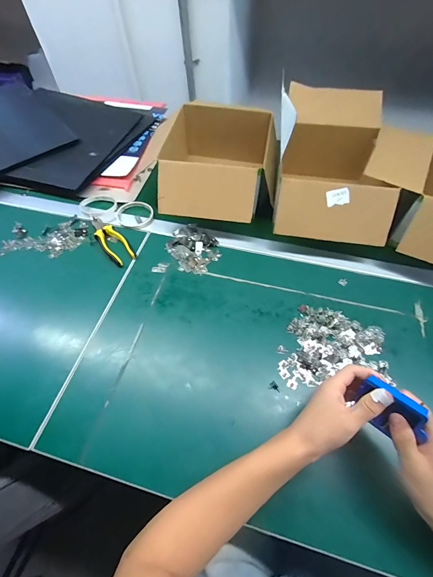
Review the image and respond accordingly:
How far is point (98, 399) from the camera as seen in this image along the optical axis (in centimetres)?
45.3

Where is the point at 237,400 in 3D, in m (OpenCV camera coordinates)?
(0.033, 0.179, 0.452)

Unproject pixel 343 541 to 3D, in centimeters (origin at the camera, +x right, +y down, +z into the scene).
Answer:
(16.2, 32.3, 36.2)

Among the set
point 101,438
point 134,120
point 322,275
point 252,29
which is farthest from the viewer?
point 252,29

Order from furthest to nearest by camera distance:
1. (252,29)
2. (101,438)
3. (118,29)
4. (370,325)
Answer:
(252,29) → (118,29) → (370,325) → (101,438)

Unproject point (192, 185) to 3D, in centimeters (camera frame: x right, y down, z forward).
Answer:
(-4.7, -20.2, 55.7)

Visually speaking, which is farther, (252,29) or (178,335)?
(252,29)

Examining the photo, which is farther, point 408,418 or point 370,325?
point 370,325

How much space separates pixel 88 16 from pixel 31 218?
34.95 inches

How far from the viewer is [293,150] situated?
0.725 m

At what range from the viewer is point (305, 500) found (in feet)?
1.268

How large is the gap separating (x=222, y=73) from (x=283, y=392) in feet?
3.757

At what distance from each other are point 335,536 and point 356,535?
2.8cm

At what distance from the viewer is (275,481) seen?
32.2 cm

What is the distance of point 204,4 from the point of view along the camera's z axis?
908mm

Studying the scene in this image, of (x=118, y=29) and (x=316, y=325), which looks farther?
(x=118, y=29)

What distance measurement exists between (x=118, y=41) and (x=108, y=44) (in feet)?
0.164

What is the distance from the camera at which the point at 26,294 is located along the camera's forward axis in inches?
24.01

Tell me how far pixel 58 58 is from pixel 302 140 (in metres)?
1.133

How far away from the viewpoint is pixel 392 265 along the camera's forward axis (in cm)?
56.9

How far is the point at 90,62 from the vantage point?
1.138 metres

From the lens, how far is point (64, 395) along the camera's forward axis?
1.489 ft

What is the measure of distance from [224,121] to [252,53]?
3.568 ft
